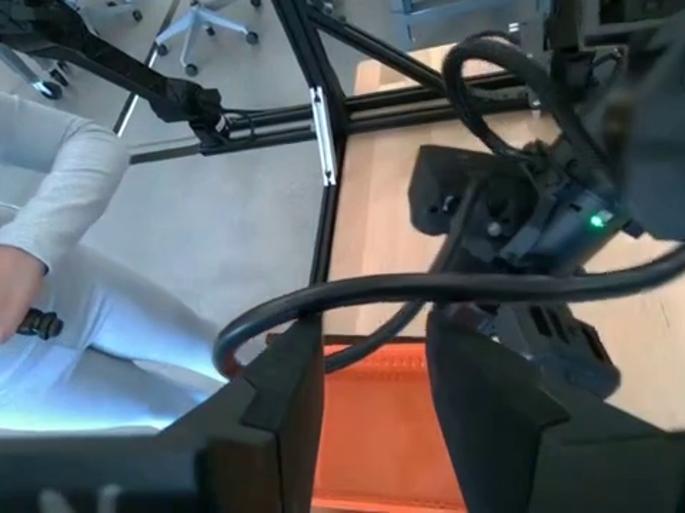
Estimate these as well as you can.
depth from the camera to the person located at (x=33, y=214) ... 0.498 meters.
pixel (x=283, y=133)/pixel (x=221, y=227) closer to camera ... Pixel (x=283, y=133).
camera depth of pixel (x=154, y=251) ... 1.948 meters.
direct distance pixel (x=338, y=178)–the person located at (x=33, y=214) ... 0.422 meters.
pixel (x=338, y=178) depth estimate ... 0.746 meters.
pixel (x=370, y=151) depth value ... 0.757 meters.
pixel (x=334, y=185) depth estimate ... 0.736 meters.
